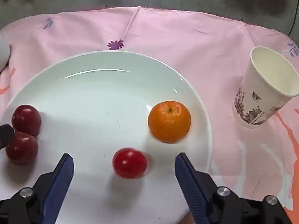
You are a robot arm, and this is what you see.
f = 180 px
Question: Find the true width of the tomato at (129, 162). Report lengths in centimeters. Roughly is fine. Just the number.
Answer: 3

Question: Hey, how wide's the orange at (168, 121)? Report lengths in centimeters. Roughly is fine. Just the number.
Answer: 4

Question: need distance the plate at (98, 83) to the plums at (26, 119)
Report lengths in centimeters. Roughly is fine. Just the number.
Answer: 11

